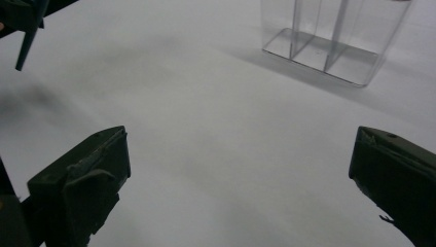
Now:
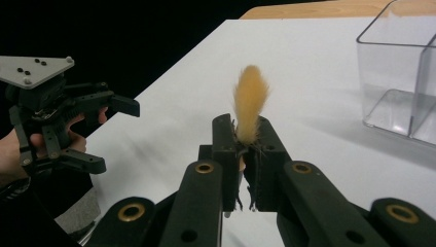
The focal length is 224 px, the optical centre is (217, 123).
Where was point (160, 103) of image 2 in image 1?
[75, 24]
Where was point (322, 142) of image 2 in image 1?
[228, 62]
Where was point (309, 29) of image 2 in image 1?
out of view
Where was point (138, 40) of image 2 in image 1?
out of view
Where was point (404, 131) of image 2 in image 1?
[287, 56]
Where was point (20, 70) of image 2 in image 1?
out of view
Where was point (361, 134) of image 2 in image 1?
[259, 57]
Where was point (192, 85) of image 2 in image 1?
[115, 10]
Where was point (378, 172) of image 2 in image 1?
[265, 83]
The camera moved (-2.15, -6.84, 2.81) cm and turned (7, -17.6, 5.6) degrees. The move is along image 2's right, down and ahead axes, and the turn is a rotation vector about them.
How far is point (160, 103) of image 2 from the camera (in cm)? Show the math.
Same point in image 1: (75, 24)
Lens distortion: small
With the camera's turn undone = (75, 24) rotated by (-7, 17.6, -5.6) degrees = (155, 74)
Disparity in y = 74 − 103 = -29 px
Pixels from centre = 74 − 123 = -49 px
Depth = (focal length × move down − pixels from centre × move ahead) ÷ disparity = (224 × (-6.84) − (-49) × 2.81) ÷ (-29) = (-1532.16 − (-137.69)) ÷ (-29) = -1394.47 ÷ (-29) = 48.1 cm
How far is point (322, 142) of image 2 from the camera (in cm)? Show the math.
Same point in image 1: (228, 62)
Lens distortion: small
With the camera's turn undone = (228, 62) rotated by (-7, 17.6, -5.6) degrees = (294, 84)
Disparity in y = 84 − 142 = -58 px
Pixels from centre = 84 − 123 = -39 px
Depth = (focal length × move down − pixels from centre × move ahead) ÷ disparity = (224 × (-6.84) − (-39) × 2.81) ÷ (-58) = (-1532.16 − (-109.59)) ÷ (-58) = -1422.57 ÷ (-58) = 24.5 cm
